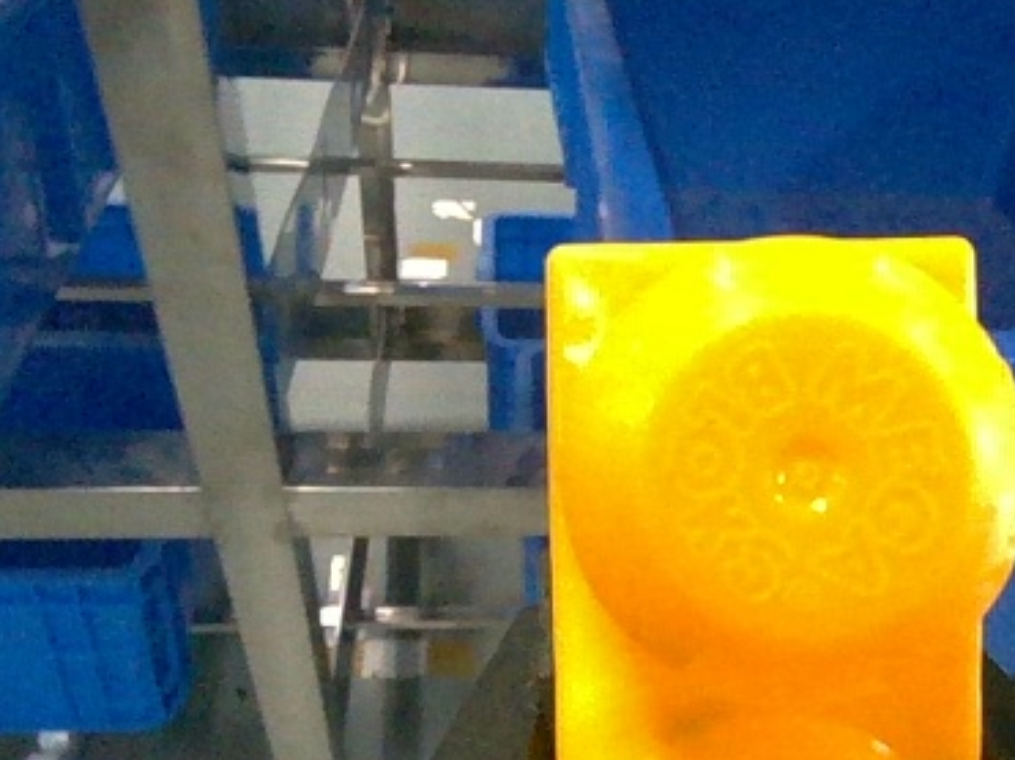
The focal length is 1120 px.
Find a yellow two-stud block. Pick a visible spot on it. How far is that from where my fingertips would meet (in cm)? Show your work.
Where the fingertips would meet: at (725, 655), depth ≈ 10.0 cm
Yellow two-stud block: at (789, 436), depth ≈ 6.4 cm
Forward = object depth - fingertip depth = 6.4 - 10.0 = -3.6 cm
Right of the fingertips ≈ 0.1 cm
Down from the fingertips ≈ -2.1 cm
Distance = √(forward² + right² + down²) = √((-3.6)² + 0.1² + (-2.1)²) = 4.2 cm
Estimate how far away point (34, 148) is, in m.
0.532
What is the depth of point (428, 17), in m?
1.125
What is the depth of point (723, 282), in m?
0.067
